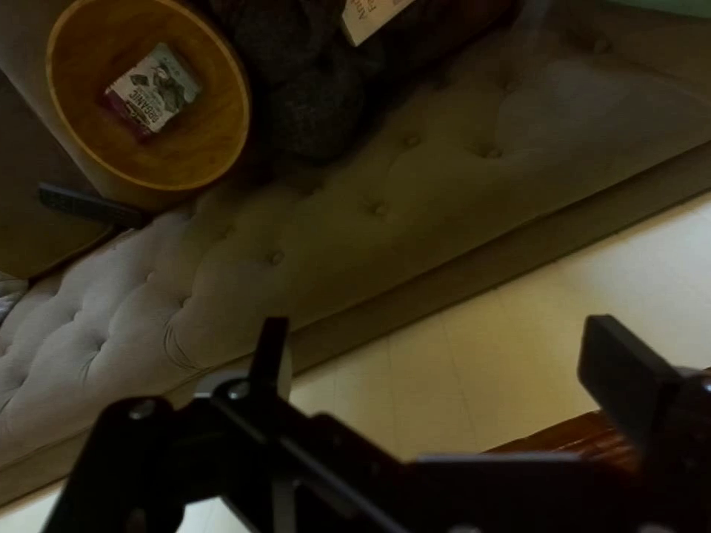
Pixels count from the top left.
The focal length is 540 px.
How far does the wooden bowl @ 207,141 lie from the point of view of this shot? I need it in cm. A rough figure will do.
85 cm
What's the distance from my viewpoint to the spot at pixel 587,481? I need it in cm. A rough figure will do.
9 cm
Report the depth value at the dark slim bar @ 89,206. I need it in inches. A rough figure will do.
38 in
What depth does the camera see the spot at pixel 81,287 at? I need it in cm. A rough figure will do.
97 cm
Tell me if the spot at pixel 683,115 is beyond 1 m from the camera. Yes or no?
No
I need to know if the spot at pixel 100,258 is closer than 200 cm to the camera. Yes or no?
Yes
